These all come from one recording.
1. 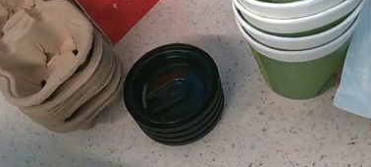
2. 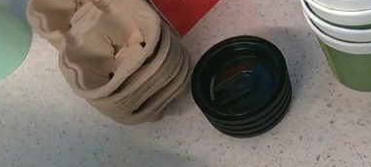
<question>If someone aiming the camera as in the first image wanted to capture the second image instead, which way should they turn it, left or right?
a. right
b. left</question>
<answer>b</answer>
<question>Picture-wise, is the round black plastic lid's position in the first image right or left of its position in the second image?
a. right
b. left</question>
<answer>b</answer>
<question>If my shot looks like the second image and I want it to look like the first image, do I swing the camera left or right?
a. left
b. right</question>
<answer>b</answer>
